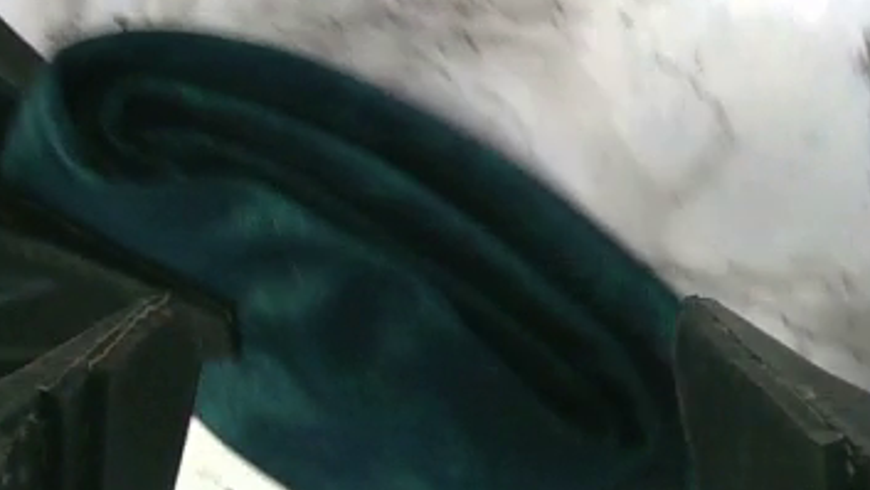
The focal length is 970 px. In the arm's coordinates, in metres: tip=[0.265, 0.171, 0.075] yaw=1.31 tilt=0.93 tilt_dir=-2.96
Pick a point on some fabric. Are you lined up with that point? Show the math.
Fabric: pixel (449, 375)
Where the gripper would land if lowered straight down: (571, 277)
Offset right in the image: about -0.018 m
Offset up in the image: about -0.018 m
Image right, in the arm's axes = (cos(yaw), sin(yaw)) = (cos(1.31), sin(1.31)) = (0.258, 0.966)
Image up, in the arm's axes = (-sin(yaw), cos(yaw)) = (-0.966, 0.258)
Move = offset right * image right + offset up * image up = -0.018 * (0.258, 0.966) + (-0.018) * (-0.966, 0.258) = (0.013, -0.022) m
Goal = tip + move = (0.265, 0.171) + (0.013, -0.022) = (0.278, 0.149) m
Distance to move = sqrt(0.013^2 + (-0.022)^2) = 0.026 m
Lined up (within 0.02 m)? 0.026 >= 0.02, so no
